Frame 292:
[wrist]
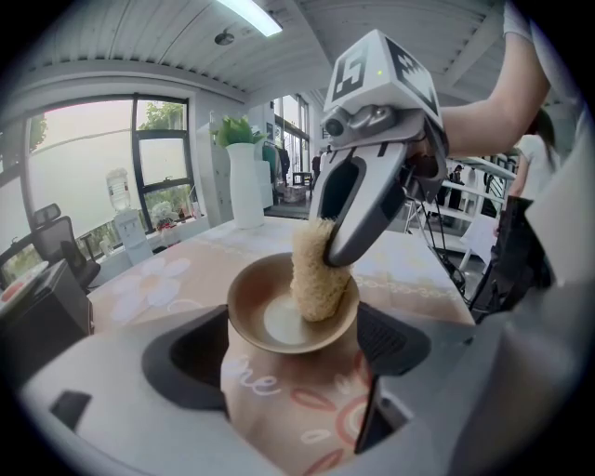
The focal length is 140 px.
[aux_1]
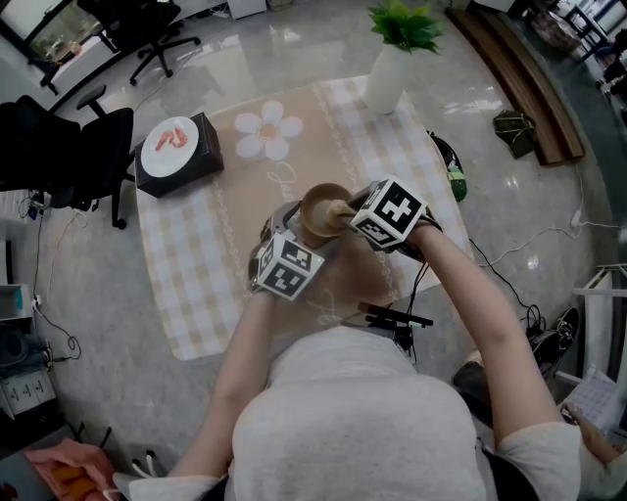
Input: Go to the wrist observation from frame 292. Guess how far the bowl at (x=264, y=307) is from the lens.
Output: approximately 14.2cm
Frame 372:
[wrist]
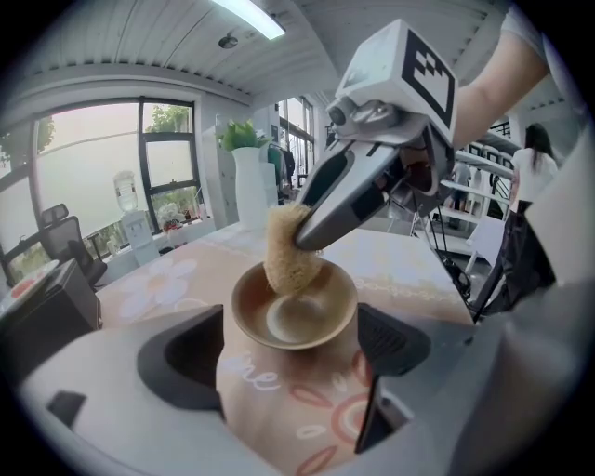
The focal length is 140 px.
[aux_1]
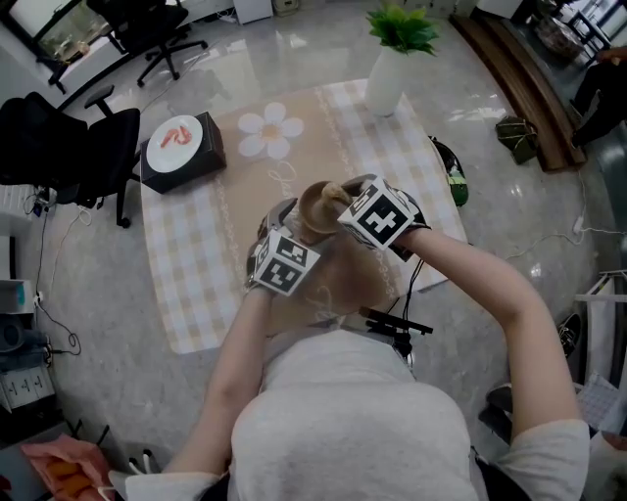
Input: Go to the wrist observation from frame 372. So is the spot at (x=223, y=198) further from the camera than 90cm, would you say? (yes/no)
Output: yes
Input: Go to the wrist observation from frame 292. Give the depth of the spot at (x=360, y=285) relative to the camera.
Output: approximately 17.7cm
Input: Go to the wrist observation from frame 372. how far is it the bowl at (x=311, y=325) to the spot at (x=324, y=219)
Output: approximately 10.7cm
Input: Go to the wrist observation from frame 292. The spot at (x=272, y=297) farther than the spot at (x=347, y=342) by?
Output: approximately 4.5cm
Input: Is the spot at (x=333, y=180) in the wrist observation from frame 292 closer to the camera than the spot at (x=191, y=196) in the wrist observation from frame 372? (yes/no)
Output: yes
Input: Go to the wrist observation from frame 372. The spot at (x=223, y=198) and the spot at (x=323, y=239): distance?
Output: approximately 231.6cm
